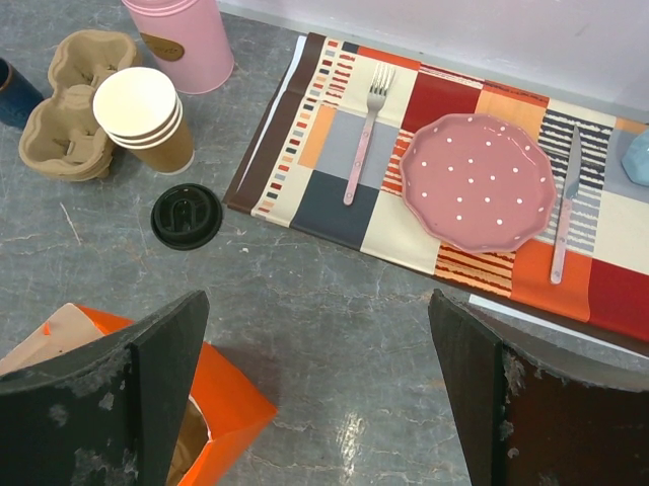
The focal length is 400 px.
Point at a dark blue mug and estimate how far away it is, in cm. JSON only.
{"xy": [18, 96], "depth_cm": 50.0}
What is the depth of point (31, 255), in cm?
49.5
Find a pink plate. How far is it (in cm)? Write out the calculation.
Location: (479, 181)
Edges: (403, 183), (553, 183)
Span in the image = 553 - 403 = 150 px
Actual span ≈ 19.0 cm
Depth = focal length × actual span / span in the image = 400 × 19.0 / 150 = 50.7 cm
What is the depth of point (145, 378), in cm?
9.8
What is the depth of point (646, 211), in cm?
50.5
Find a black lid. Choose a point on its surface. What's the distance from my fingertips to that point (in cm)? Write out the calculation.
Where the fingertips would meet: at (317, 299), depth ≈ 14.9 cm
Black lid: at (188, 213), depth ≈ 49.4 cm
Ahead = object depth - fingertip depth = 49.4 - 14.9 = 34.5 cm
Right of the fingertips ≈ -16.6 cm
Down from the fingertips ≈ -5.9 cm
Total distance = √(ahead² + right² + down²) = √(34.5² + (-16.6)² + (-5.9)²) = 38.7 cm
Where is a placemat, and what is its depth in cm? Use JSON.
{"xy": [289, 182], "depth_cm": 52.2}
